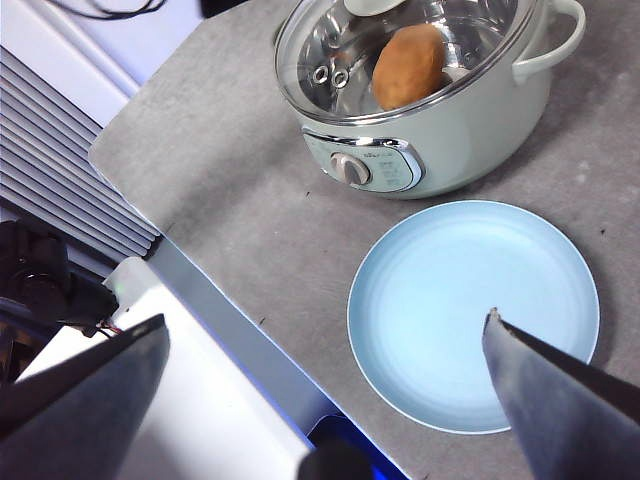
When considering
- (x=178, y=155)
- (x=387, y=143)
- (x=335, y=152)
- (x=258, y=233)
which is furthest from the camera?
(x=178, y=155)

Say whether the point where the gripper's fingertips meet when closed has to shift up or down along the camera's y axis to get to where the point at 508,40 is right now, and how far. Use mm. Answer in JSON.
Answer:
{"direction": "up", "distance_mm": 174}

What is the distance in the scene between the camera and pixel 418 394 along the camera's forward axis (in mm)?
372

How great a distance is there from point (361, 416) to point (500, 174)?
0.861 ft

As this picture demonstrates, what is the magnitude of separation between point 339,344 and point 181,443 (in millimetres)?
195

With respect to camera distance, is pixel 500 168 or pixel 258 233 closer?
pixel 500 168

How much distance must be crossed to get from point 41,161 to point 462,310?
1417mm

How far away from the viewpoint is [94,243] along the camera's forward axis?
160.5 cm

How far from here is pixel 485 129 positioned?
1.235ft

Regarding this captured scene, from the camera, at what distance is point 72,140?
1.407m

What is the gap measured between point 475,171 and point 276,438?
1.012 feet

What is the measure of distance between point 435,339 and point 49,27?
1364mm

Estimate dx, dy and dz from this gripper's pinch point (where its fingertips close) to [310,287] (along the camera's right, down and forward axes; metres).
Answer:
(-0.018, 0.026, 0.342)

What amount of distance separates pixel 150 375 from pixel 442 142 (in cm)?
31.6

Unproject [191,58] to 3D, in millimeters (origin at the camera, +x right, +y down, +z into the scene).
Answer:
(-241, -319, 801)

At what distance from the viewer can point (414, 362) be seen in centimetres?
38.8

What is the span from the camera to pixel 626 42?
44.8 cm

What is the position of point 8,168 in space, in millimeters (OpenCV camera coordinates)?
(-927, -204, 1312)

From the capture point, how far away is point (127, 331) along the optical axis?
114 millimetres

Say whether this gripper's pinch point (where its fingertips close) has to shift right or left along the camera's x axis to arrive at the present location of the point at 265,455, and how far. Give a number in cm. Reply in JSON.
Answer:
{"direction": "left", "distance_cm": 5.8}

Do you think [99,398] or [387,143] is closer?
[99,398]

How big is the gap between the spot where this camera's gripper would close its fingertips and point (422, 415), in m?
0.261

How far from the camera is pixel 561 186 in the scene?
410 mm

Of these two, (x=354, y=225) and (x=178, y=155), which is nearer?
(x=354, y=225)

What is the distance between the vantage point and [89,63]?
4.387ft

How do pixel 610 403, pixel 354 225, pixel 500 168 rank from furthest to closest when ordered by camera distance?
pixel 354 225
pixel 500 168
pixel 610 403

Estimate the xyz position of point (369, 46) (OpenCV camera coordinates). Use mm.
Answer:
(46, -214, 505)
